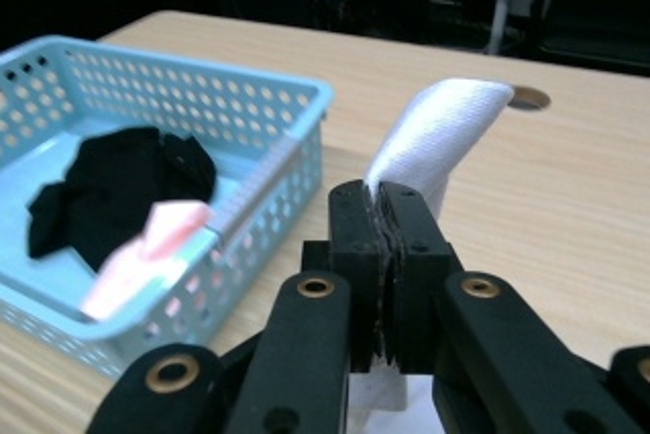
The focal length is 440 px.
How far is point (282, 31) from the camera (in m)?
0.594
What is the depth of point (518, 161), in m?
0.362
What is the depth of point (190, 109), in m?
0.369
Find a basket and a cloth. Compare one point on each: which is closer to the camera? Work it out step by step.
Basket: at (82, 88), depth: about 41.7 cm
Cloth: at (139, 168), depth: about 34.3 cm
Depths: 34.3 < 41.7
Closer to the camera: cloth
